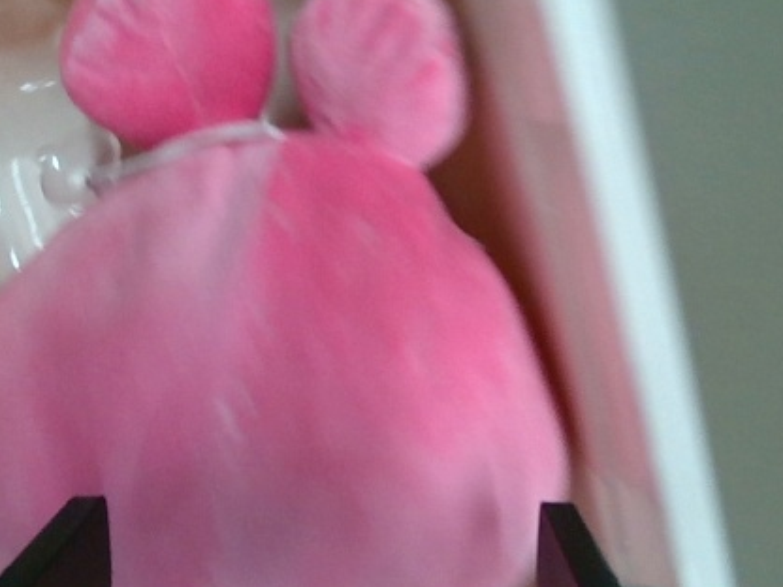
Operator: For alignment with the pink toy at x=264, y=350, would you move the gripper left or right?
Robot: Hmm, left.
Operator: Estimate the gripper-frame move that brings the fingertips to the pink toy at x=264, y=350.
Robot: Shift 1.6 cm to the left, 3.7 cm up and 0.9 cm forward.
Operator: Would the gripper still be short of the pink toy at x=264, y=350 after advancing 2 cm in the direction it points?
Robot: nope
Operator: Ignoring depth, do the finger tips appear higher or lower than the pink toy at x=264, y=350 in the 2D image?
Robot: The finger tips are lower in the 2D image.
